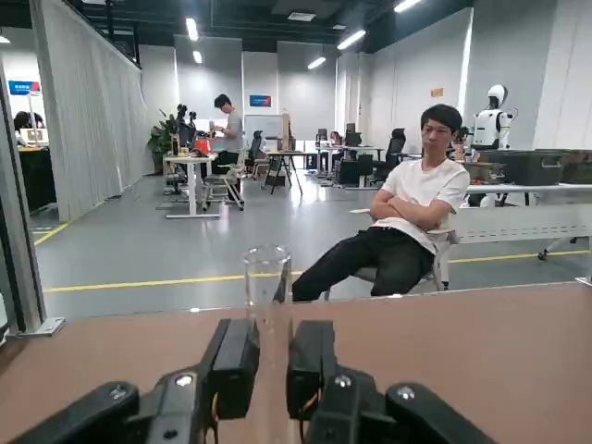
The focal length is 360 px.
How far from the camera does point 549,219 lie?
2.565 metres

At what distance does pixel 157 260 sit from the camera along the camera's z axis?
307.7 centimetres

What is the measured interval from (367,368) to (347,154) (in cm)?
649.5

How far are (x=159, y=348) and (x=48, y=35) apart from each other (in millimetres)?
4612

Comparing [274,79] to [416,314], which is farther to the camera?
[274,79]

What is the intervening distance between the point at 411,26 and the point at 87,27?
5034 millimetres

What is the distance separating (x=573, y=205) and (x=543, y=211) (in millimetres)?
239

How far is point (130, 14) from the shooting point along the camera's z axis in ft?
20.107

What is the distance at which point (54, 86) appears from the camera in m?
3.852

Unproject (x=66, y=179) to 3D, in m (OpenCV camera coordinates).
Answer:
(-2.671, -0.528, 4.074)

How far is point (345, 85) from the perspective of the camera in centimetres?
672.4

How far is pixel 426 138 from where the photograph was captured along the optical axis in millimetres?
1717

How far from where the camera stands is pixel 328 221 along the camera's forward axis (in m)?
4.379

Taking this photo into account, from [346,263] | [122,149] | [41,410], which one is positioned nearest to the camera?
[41,410]

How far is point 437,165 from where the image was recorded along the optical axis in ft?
5.747

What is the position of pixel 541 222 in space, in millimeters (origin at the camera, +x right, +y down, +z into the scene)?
(1752, -24, 2560)

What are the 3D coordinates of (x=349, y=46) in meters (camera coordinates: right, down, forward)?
(0.946, -3.366, 6.683)

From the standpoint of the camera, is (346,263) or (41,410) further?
(346,263)

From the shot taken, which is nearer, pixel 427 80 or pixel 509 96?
pixel 509 96

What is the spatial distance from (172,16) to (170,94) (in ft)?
4.323

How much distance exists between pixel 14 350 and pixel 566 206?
10.286 feet

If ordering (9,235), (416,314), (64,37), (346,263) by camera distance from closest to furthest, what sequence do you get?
(9,235), (416,314), (346,263), (64,37)

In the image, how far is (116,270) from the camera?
2857mm
